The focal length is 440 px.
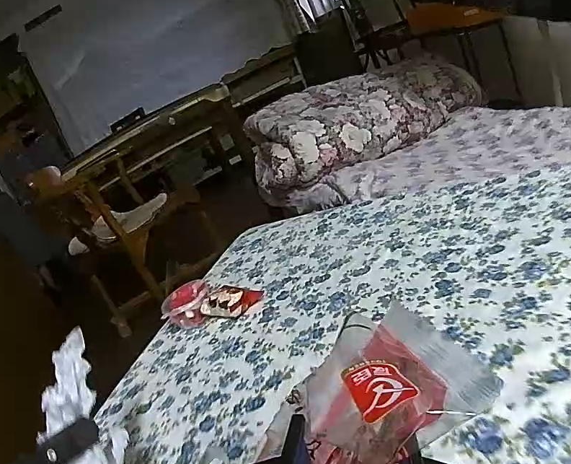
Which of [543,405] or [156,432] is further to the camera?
[156,432]

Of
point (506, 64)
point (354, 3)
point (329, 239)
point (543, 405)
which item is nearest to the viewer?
point (543, 405)

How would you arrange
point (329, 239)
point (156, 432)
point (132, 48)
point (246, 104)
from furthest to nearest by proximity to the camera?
point (246, 104)
point (132, 48)
point (329, 239)
point (156, 432)

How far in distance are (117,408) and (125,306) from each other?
1499 millimetres

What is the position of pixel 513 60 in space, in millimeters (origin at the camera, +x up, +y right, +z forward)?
(752, 894, 1575)

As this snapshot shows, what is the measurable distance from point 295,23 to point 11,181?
252.6 centimetres

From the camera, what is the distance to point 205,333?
432 millimetres

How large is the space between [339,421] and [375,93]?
1495mm

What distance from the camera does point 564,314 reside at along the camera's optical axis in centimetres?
24.4

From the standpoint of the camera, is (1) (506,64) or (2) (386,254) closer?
(2) (386,254)

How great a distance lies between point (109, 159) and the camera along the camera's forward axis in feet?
6.151

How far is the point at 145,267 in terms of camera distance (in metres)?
1.479

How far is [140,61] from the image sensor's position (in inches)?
125.57

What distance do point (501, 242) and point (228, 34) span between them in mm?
3475

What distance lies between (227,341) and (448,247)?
21.8 centimetres

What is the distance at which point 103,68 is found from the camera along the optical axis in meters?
3.118

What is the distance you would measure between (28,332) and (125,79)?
2487 millimetres

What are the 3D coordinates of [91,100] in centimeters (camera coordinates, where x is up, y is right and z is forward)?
(106.5, -151.3, 314.0)

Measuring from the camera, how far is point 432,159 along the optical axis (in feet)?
3.830

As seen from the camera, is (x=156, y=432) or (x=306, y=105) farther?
(x=306, y=105)

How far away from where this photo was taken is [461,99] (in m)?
1.494

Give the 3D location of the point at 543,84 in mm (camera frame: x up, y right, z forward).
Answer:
(626, 966, 1466)

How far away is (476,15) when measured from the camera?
1.445 metres
